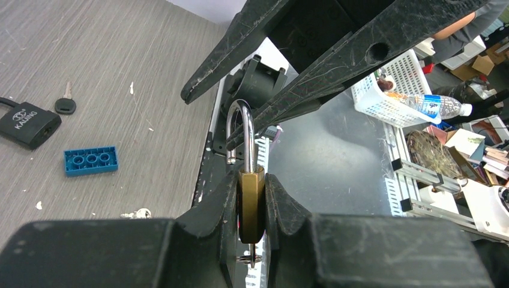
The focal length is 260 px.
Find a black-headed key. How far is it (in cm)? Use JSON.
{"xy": [64, 105], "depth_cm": 39.6}
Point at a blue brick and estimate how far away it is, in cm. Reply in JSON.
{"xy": [90, 161], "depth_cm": 37.5}
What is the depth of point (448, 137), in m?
2.140
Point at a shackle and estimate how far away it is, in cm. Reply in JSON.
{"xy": [249, 147], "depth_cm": 11.8}
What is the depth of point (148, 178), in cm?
40.7
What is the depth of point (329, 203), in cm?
54.3
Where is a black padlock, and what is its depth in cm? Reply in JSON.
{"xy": [26, 123], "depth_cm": 34.3}
